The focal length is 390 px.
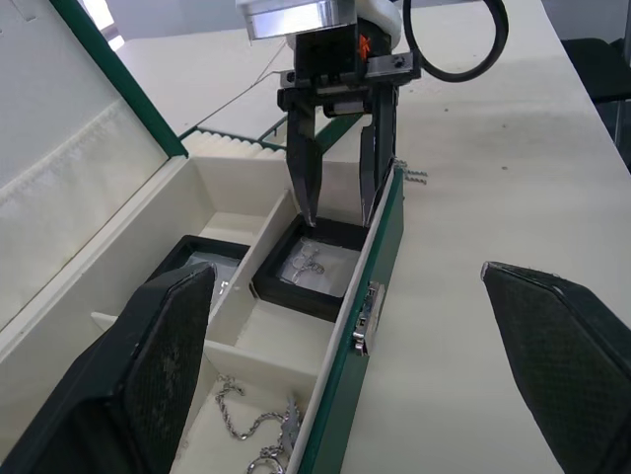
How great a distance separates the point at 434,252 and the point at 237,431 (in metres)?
0.169

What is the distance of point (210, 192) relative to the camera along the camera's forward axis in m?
0.322

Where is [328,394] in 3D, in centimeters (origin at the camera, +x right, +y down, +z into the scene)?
(0.4, 6.4, 15.6)

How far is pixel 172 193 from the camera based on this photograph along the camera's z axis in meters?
0.288

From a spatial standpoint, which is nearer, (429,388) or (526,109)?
(429,388)

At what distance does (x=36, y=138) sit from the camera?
233mm

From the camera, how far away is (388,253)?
239mm

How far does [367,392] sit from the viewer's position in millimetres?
210

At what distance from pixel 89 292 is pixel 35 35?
162 mm

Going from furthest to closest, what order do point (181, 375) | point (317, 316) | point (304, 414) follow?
point (317, 316)
point (304, 414)
point (181, 375)

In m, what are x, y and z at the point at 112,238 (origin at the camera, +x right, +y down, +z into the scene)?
(-0.132, 0.002, 0.248)

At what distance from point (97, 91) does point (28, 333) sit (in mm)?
165

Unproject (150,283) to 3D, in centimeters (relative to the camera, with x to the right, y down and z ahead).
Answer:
(-3.3, 1.0, 7.6)

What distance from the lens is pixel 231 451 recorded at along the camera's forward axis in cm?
19.6

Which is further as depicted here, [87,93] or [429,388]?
[87,93]

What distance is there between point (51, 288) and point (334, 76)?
0.677 feet

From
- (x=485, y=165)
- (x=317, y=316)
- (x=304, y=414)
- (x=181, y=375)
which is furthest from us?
(x=485, y=165)

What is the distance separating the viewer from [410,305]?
0.803 ft

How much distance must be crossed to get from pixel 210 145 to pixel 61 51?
16.6 cm

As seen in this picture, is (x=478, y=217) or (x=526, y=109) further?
(x=526, y=109)

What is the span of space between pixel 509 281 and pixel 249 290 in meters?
0.189

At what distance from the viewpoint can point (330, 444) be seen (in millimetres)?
158

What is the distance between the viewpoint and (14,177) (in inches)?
8.72
